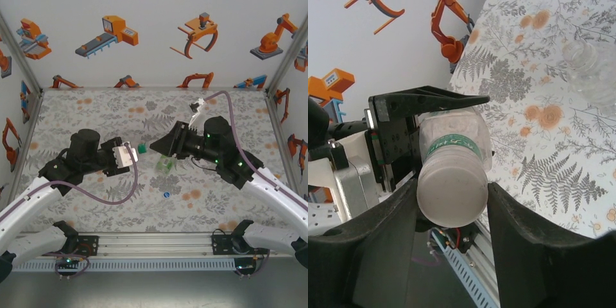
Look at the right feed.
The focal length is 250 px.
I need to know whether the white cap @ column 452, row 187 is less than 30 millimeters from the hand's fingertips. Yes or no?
yes
